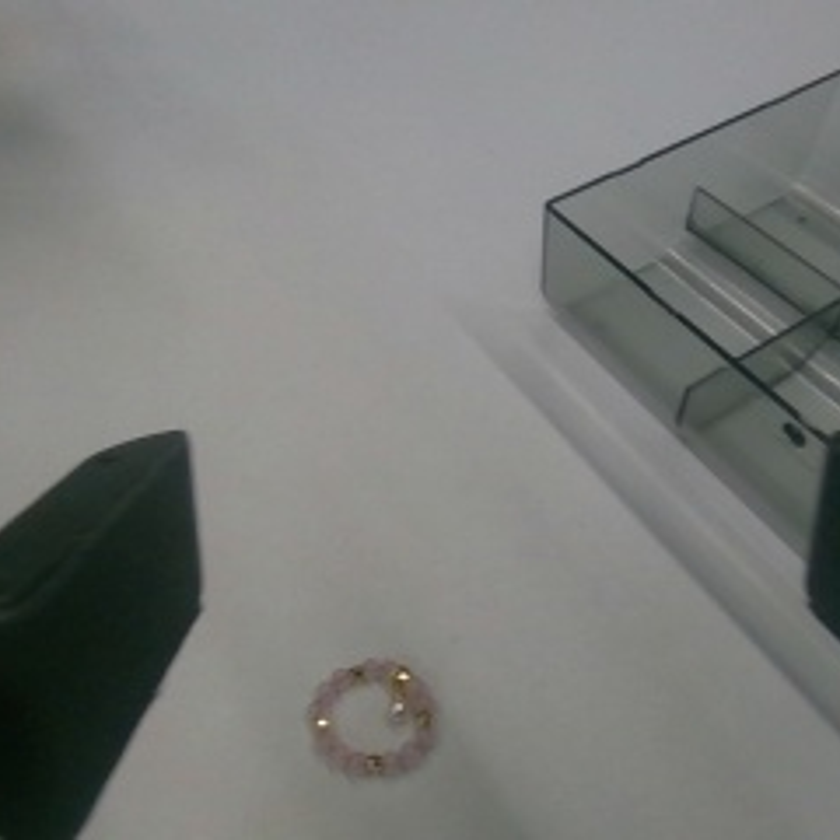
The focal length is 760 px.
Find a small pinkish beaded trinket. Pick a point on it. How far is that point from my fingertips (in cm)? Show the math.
Where the fingertips would meet: at (482, 464), depth: about 11.2 cm
Small pinkish beaded trinket: at (379, 673), depth: about 17.8 cm
Ahead = object depth - fingertip depth = 17.8 - 11.2 = 6.6 cm
Right of the fingertips: about -1.9 cm
Down from the fingertips: about 5.3 cm
Distance = sqrt(ahead^2 + right^2 + down^2) = sqrt(6.6^2 + (-1.9)^2 + 5.3^2) = 8.7 cm
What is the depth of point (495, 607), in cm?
18.7
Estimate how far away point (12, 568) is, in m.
0.067
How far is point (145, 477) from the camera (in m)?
0.083
